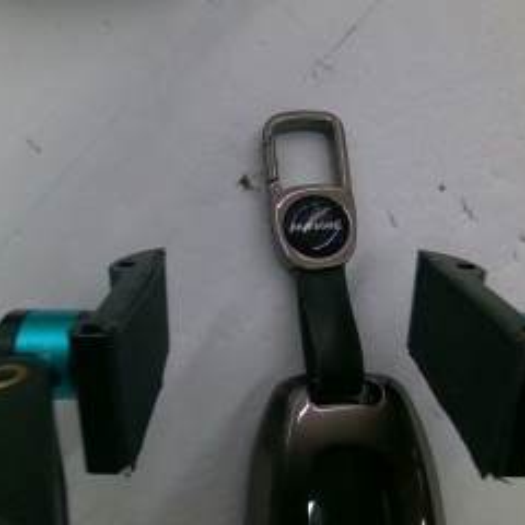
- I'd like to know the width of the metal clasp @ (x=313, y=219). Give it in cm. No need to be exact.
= 2
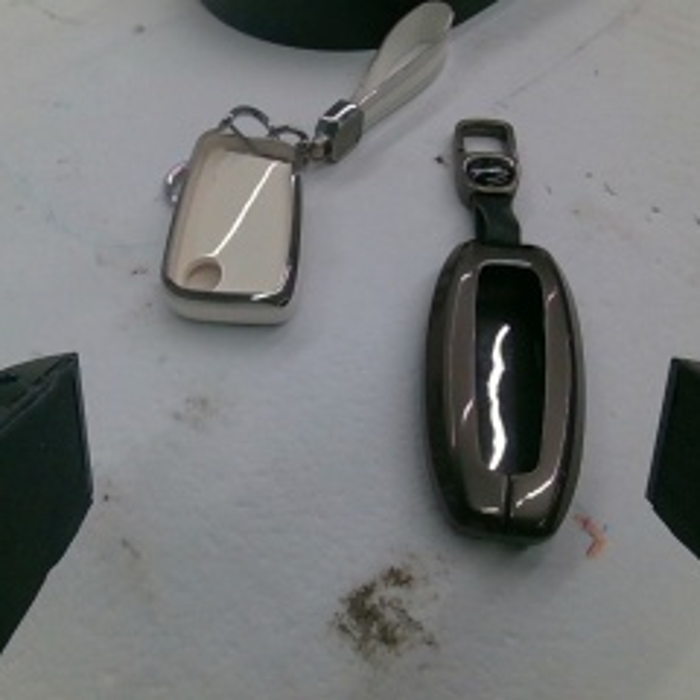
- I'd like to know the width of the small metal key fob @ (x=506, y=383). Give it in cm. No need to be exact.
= 4
